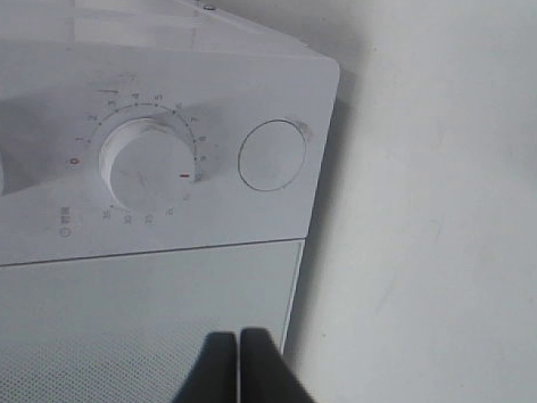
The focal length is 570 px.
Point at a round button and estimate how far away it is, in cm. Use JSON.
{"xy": [272, 153], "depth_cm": 26.2}
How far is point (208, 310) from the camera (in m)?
0.29
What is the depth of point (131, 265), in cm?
26.4
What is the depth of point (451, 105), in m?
0.22
